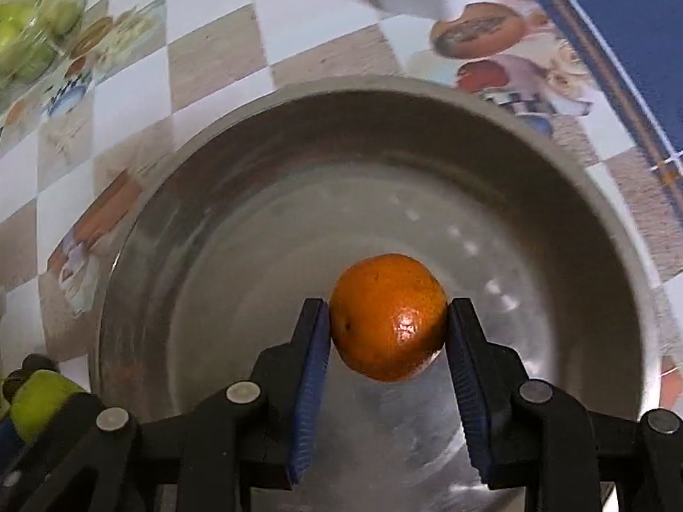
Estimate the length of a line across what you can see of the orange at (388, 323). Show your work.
Real size ≈ 3.7 cm
Edge pixels: (388, 253), (388, 382)
Apparent size = 382 − 253 = 129 px
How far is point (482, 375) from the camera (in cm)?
8.7
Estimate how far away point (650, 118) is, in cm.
18.2
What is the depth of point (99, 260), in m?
0.213
